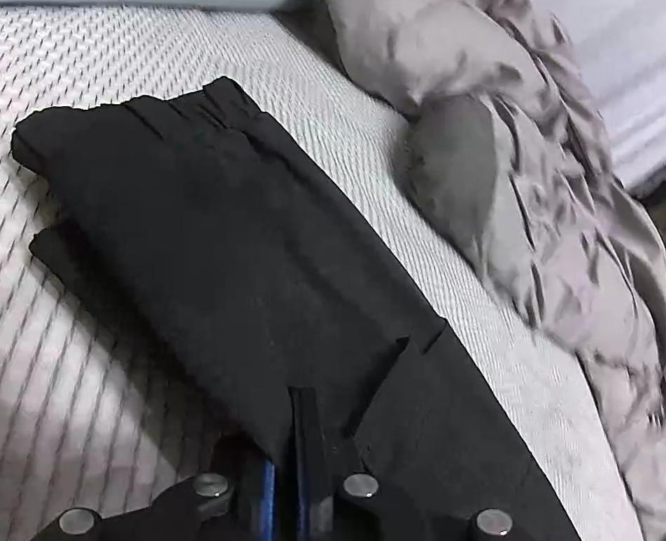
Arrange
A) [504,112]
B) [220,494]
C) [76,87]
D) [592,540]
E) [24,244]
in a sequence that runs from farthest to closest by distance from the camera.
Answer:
[504,112] > [592,540] > [76,87] > [24,244] > [220,494]

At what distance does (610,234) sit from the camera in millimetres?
696

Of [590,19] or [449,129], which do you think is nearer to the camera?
[449,129]

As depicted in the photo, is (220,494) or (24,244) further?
(24,244)

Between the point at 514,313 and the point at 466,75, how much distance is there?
0.317 m

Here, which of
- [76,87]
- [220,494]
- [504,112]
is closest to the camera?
[220,494]

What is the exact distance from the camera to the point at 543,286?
1.724ft

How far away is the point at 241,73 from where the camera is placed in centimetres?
33.2

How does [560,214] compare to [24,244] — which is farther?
[560,214]

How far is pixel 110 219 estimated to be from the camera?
0.126m

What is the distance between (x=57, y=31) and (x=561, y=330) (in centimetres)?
67.1

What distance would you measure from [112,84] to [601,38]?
1.802 meters

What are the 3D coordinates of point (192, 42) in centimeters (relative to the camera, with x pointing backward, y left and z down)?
(-30.5, 11.0, -19.0)

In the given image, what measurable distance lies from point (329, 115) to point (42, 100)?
0.958 ft

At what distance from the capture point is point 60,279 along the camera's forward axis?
123 millimetres

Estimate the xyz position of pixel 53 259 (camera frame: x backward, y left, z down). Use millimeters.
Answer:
(-122, 93, -5)

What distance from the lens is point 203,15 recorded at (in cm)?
35.2

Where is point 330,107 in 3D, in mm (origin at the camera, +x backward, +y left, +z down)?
(-424, 0, -168)

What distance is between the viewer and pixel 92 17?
227 millimetres

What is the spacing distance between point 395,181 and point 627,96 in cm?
154.6

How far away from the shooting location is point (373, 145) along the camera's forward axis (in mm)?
446

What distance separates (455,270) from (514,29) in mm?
450

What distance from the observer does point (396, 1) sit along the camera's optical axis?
1.445 ft
